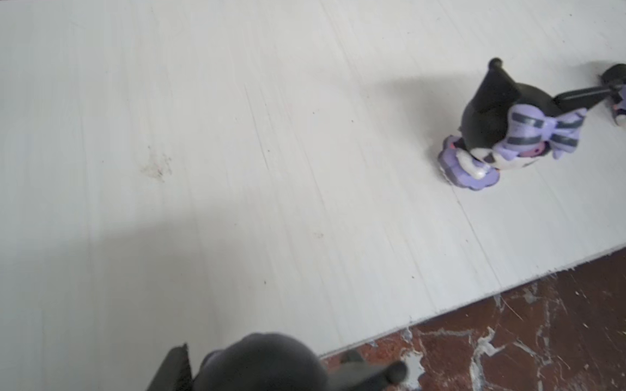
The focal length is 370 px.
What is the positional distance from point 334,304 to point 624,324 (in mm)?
223

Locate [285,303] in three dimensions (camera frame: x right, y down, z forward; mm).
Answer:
(-12, 40, 152)

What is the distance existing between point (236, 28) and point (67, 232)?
0.432 ft

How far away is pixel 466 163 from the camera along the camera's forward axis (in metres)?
0.181

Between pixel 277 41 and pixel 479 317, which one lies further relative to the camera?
pixel 479 317

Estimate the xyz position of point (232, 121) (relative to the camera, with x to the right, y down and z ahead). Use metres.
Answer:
(-0.040, -0.034, 0.177)

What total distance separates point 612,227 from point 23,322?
272 mm

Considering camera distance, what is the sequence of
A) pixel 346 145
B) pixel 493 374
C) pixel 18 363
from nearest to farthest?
pixel 18 363, pixel 346 145, pixel 493 374

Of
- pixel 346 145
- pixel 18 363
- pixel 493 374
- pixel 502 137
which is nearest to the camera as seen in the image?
pixel 18 363

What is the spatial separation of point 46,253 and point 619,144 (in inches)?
11.96

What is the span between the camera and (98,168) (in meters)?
0.152

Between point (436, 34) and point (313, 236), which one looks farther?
point (436, 34)

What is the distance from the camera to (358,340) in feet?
0.508

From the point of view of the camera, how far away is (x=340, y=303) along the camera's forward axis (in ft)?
0.518

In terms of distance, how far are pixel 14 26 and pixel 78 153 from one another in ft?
0.266

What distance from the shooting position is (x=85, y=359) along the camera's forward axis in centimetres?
12.7

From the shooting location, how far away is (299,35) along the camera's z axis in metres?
0.208

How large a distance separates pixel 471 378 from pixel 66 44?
279 millimetres

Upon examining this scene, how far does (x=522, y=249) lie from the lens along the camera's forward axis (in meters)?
0.190

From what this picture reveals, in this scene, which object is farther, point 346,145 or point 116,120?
point 346,145

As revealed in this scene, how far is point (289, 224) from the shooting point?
16.5 centimetres

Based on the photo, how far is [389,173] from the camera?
0.187 metres

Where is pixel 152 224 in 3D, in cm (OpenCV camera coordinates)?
(-6.8, 1.1, 14.9)
